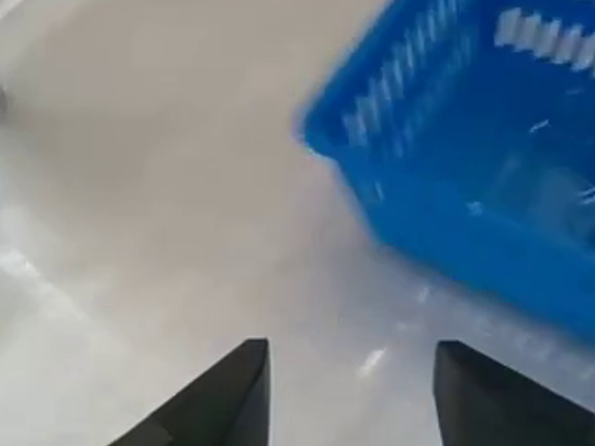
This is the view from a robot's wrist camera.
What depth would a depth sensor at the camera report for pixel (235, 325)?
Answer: 19.0 centimetres
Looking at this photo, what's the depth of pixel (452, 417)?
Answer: 9.3 centimetres
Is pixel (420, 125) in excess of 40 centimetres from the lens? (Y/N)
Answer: N
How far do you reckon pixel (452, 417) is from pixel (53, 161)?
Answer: 19.3 centimetres
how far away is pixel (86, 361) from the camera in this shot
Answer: 19.2 centimetres
